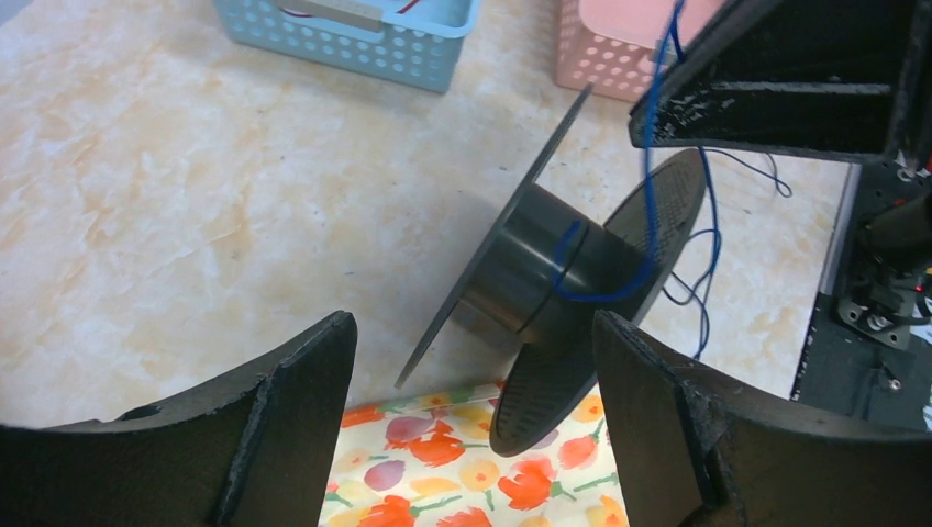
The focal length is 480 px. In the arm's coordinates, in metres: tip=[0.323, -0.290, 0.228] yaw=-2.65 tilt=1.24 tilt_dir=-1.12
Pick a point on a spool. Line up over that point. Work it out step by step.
Spool: pixel (539, 276)
Going straight down, the gripper lands at: (436, 392)
Error right in the picture: about 0.041 m
Error up in the picture: about 0.044 m
Picture right, in the arm's axes = (cos(yaw), sin(yaw)) = (cos(-2.65), sin(-2.65)) = (-0.882, -0.472)
Picture up, in the arm's axes = (-sin(yaw), cos(yaw)) = (0.472, -0.882)
Move = error right * picture right + error up * picture up = 0.041 * (-0.882, -0.472) + 0.044 * (0.472, -0.882) = (-0.015, -0.058) m
Goal = tip + move = (0.323, -0.290) + (-0.015, -0.058) = (0.308, -0.348) m
Length of the move = sqrt((-0.015)^2 + (-0.058)^2) = 0.060 m
Lined up before the move (within 0.02 m)? 0.060 >= 0.02, so no
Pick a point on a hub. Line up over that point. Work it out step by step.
Hub: pixel (588, 288)
Going straight down, the gripper lands at: (436, 392)
Error right in the picture: about 0.067 m
Error up in the picture: about 0.038 m
Picture right, in the arm's axes = (cos(yaw), sin(yaw)) = (cos(-2.65), sin(-2.65)) = (-0.882, -0.472)
Picture up, in the arm's axes = (-sin(yaw), cos(yaw)) = (0.472, -0.882)
Move = error right * picture right + error up * picture up = 0.067 * (-0.882, -0.472) + 0.038 * (0.472, -0.882) = (-0.041, -0.065) m
Goal = tip + move = (0.323, -0.290) + (-0.041, -0.065) = (0.282, -0.355) m
Length of the move = sqrt((-0.041)^2 + (-0.065)^2) = 0.077 m
Lined up before the move (within 0.02 m)? 0.077 >= 0.02, so no
